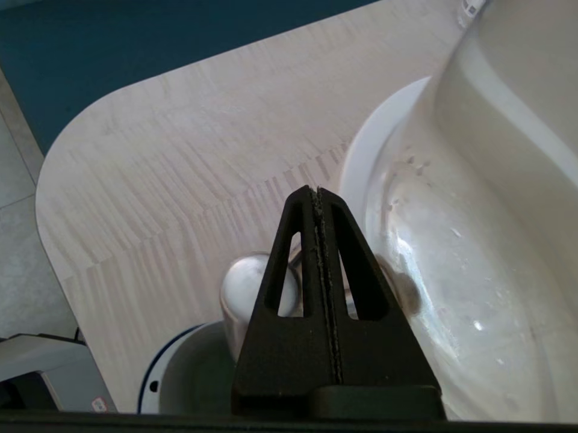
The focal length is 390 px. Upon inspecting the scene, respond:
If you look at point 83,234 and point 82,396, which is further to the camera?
point 82,396

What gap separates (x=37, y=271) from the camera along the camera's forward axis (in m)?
1.061

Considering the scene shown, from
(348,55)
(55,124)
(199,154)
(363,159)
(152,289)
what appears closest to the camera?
(363,159)

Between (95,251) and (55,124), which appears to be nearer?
(95,251)

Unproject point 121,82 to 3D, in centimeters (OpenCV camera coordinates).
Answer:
(-34.5, -27.6, 78.0)

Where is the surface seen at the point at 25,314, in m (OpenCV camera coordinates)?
(-0.710, 0.263, 1.011)

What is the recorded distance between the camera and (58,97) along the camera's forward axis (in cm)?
74.0

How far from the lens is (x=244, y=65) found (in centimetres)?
49.4

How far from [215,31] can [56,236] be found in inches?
26.63

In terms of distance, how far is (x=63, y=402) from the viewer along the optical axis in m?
0.750

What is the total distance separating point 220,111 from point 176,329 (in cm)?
25.4

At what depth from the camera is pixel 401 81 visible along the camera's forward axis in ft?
1.719

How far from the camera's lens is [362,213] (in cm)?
15.5

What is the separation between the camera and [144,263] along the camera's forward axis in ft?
1.213

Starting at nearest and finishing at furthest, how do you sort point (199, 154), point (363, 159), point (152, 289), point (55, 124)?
point (363, 159)
point (152, 289)
point (199, 154)
point (55, 124)

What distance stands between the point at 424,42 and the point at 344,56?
131 mm

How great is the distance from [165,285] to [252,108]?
233 mm

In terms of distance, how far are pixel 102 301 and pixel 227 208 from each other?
0.487 feet

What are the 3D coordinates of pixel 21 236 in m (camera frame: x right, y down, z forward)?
(-0.780, 0.058, 1.095)

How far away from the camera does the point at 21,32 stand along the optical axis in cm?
79.0

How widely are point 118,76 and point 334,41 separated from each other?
0.484 m

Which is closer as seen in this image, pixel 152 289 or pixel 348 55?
pixel 152 289

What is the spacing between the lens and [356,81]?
0.512 metres
